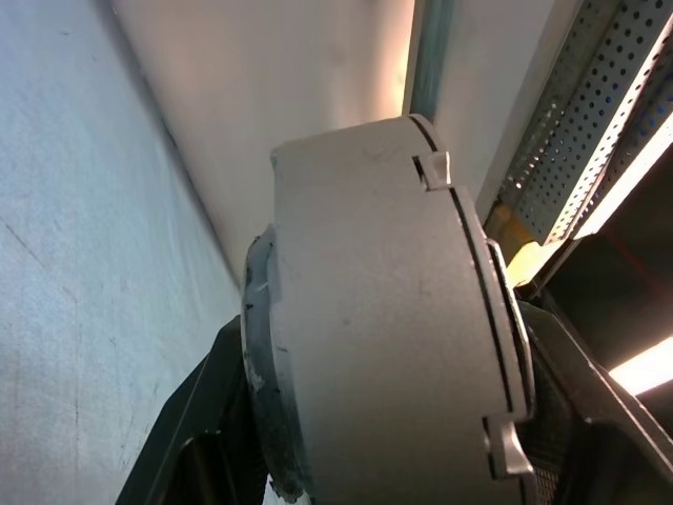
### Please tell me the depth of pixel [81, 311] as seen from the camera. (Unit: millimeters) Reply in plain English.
From the lens, pixel [81, 311] is about 233mm away.

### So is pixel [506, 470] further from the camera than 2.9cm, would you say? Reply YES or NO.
YES

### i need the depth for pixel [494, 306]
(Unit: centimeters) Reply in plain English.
From where the picture was taken, pixel [494, 306] is about 6.5cm away.

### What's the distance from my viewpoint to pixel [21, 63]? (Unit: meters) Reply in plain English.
Pixel [21, 63] is at a depth of 0.256m.

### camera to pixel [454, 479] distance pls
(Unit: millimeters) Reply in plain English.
The depth of pixel [454, 479] is 61mm.

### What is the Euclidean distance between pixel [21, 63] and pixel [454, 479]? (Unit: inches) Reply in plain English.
The Euclidean distance from pixel [21, 63] to pixel [454, 479] measures 13.1in.

